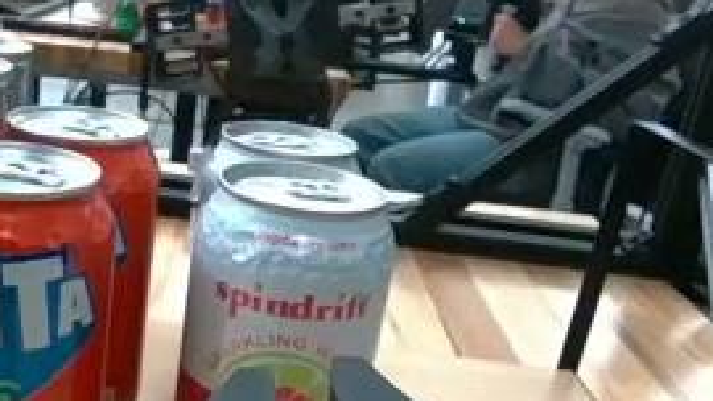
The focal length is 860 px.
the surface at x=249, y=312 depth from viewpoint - 10.5 inches
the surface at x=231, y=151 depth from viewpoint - 13.2 inches
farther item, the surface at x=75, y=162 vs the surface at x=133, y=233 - the surface at x=133, y=233
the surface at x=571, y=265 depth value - 31.8 inches
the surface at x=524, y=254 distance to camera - 31.5 inches
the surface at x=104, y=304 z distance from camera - 10.5 inches
